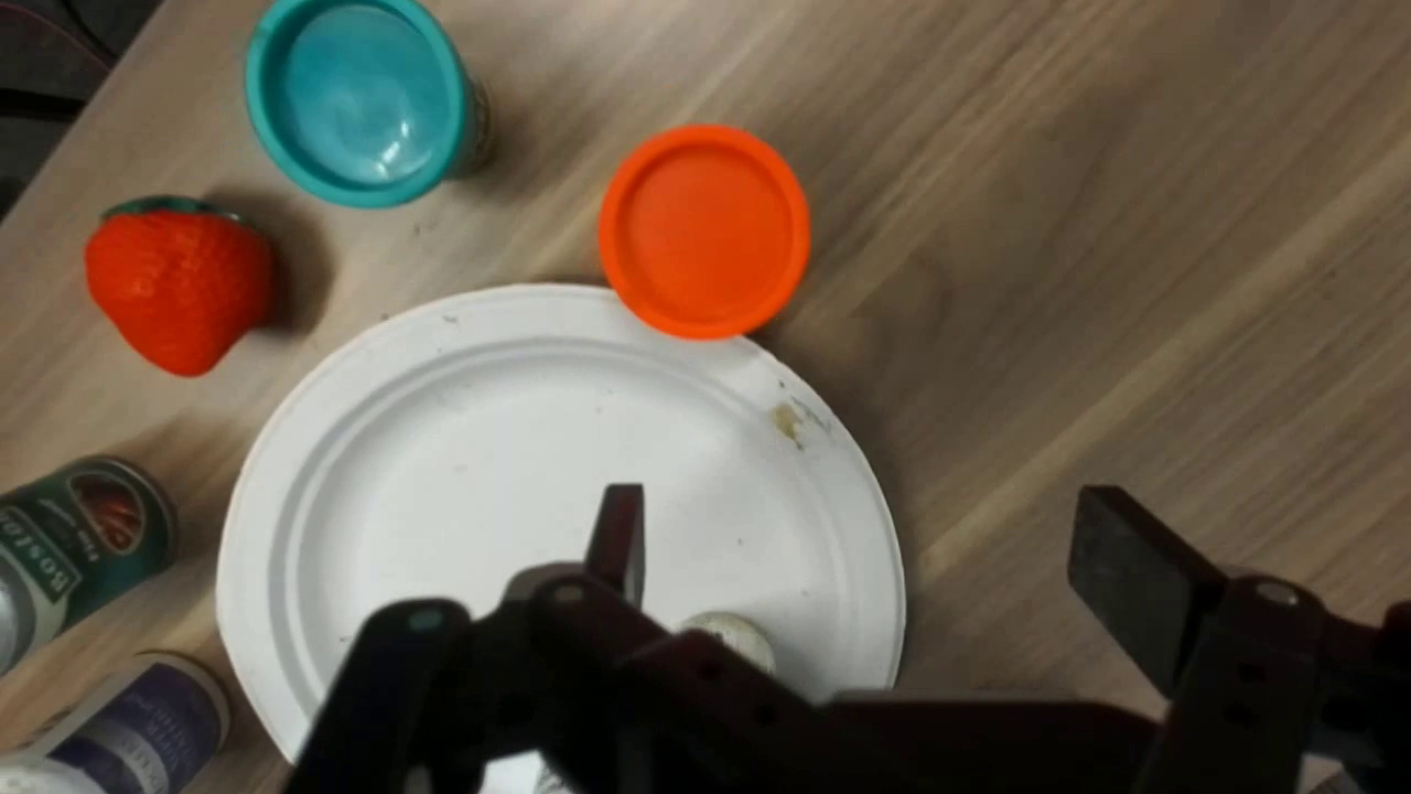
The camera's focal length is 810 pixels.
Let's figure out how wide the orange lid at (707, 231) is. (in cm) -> 5.0
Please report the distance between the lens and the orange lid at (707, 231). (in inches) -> 7.7
